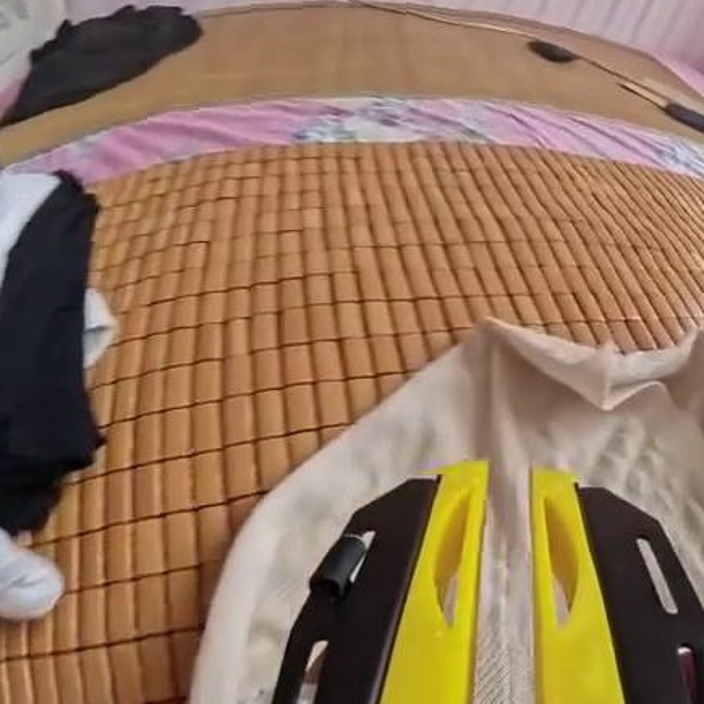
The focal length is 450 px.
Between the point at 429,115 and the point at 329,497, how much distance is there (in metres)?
0.605

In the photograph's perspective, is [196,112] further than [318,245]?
Yes

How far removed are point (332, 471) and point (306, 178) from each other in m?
0.368

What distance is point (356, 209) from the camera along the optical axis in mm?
493

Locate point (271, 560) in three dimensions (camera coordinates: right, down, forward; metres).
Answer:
(-0.054, 0.119, 0.258)

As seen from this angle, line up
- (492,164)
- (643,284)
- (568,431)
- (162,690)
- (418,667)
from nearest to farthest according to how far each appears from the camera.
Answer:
(418,667), (162,690), (568,431), (643,284), (492,164)

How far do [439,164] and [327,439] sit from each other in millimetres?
401

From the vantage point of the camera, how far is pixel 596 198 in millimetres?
533

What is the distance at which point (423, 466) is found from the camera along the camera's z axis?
0.291 meters

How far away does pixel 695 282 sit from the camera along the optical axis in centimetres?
43.6

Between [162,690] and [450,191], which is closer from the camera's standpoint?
[162,690]

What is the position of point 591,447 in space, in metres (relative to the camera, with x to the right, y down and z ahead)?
(0.175, 0.067, 0.298)

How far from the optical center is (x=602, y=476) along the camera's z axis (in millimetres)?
281

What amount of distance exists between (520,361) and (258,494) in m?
0.215

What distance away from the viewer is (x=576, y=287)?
41.7 centimetres

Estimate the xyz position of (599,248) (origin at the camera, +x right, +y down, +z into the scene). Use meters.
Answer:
(0.264, -0.128, 0.460)

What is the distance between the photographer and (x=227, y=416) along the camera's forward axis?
13.11 inches

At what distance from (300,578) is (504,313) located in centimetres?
27.4

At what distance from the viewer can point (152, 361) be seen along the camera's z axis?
371mm

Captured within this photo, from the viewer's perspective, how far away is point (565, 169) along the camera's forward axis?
57.7 cm

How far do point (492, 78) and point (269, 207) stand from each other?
23.36 inches

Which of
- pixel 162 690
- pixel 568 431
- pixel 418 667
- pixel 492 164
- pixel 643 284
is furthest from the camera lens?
pixel 492 164

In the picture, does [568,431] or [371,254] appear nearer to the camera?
[568,431]
